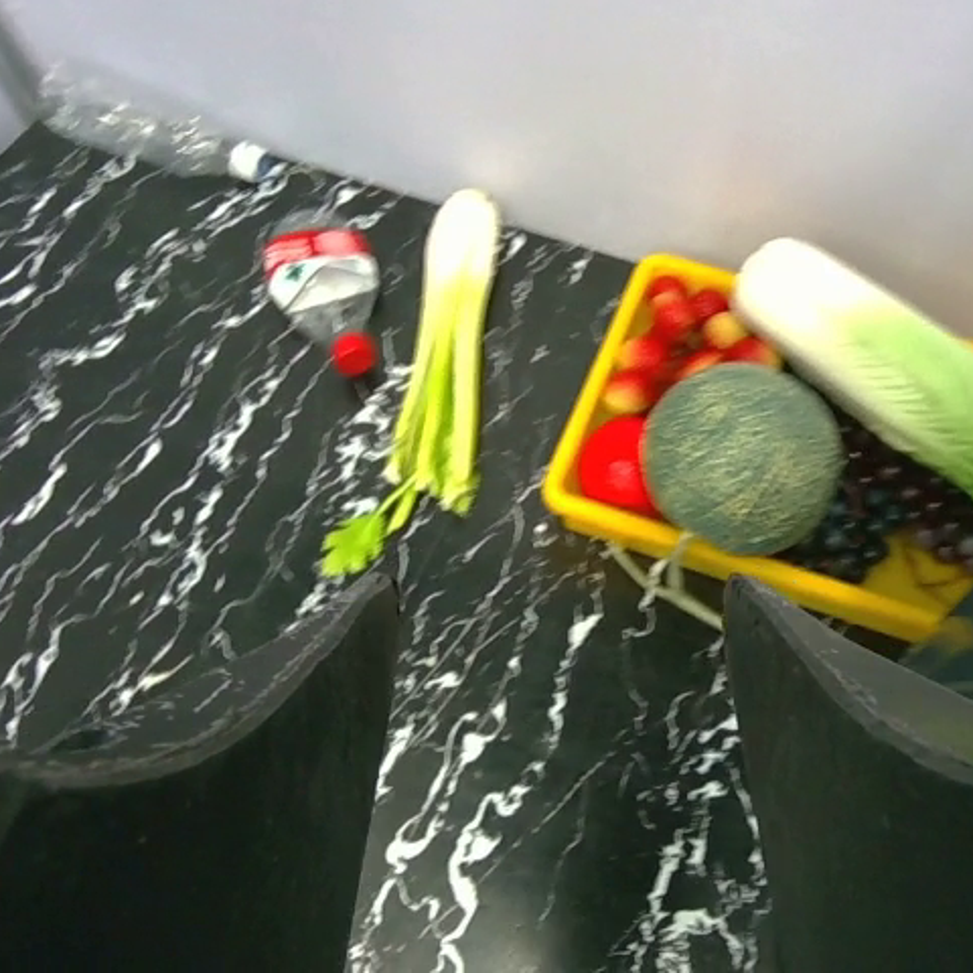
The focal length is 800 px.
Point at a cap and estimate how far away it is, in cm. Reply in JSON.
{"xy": [351, 349], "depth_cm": 63.0}
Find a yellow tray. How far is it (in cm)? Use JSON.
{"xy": [911, 592], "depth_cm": 56.3}
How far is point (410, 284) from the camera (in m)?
0.710
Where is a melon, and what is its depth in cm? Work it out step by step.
Location: (742, 457)
Edges: (654, 411), (832, 500)
Apparent span = sqrt((832 - 654)^2 + (500 - 411)^2) = 199 px
True span ≈ 11.7 cm
Distance = focal length * true span / apparent span = 800 * 11.7 / 199 = 47.0 cm
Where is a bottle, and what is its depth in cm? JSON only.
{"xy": [104, 112], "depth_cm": 76.6}
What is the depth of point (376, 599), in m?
0.132
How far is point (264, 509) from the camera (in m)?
0.604
